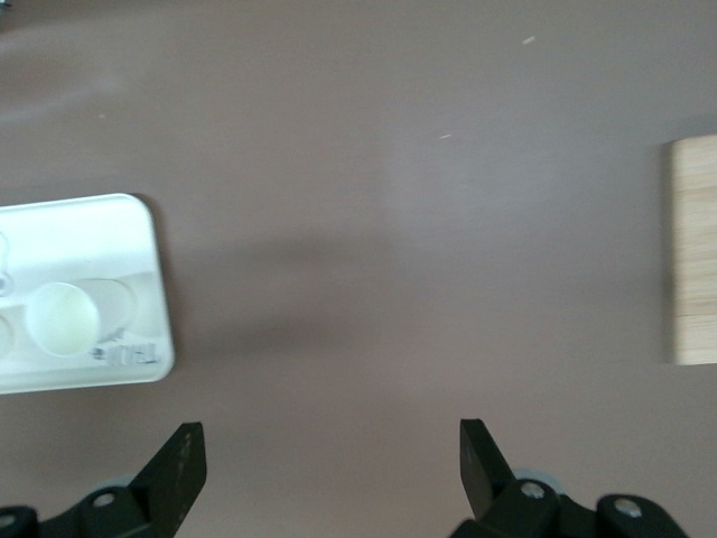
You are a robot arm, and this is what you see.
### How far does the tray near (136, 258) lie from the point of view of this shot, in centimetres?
approx. 49.7 centimetres

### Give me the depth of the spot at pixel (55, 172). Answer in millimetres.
approx. 492 millimetres

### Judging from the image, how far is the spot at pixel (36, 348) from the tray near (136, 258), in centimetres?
approx. 17.5 centimetres

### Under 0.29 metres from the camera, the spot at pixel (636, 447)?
no

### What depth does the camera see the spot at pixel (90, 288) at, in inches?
approx. 19.5 inches

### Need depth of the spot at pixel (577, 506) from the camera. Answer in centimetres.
approx. 10.5 centimetres

